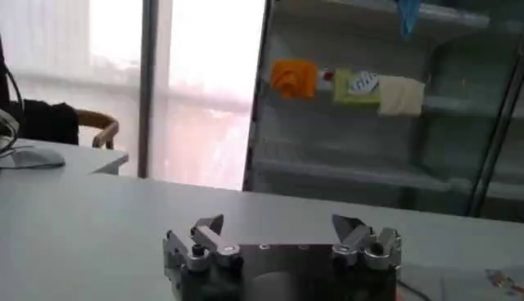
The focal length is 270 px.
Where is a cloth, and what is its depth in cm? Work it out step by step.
Position in the image: (295, 74)
Edges: (271, 79), (316, 79)
Span in pixels = 316 - 271 = 45 px
Physical span ≈ 18.2 cm
Depth = focal length × physical span / span in pixels = 270 × 18.2 / 45 = 109.2 cm
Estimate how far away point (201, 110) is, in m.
1.700
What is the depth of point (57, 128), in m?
1.474
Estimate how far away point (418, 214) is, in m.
0.638
